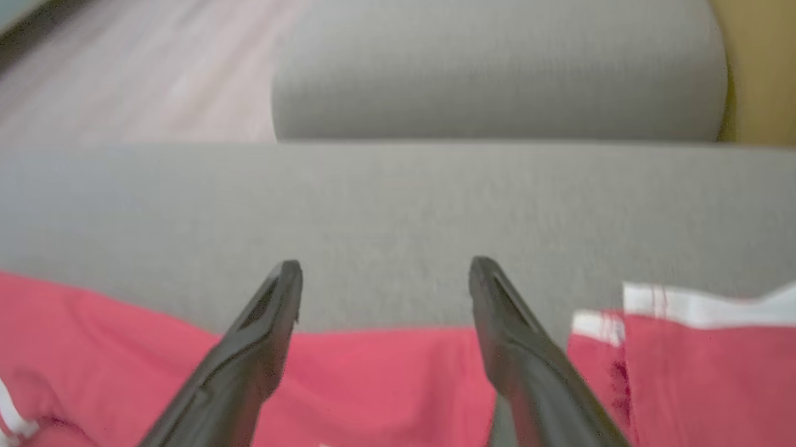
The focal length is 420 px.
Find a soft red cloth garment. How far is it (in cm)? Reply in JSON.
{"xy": [383, 398], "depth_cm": 19.9}
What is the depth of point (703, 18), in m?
0.449
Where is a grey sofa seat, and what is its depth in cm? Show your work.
Pixel: (508, 23)
Edges: (302, 19), (714, 19)
Size in the image = 714 - 302 = 412 px
Actual size ≈ 51.4 cm
Distance from the camera = focal length * actual size / size in the image = 420 * 51.4 / 412 = 52.4 cm
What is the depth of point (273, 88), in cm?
58.2
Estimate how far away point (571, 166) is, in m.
0.317
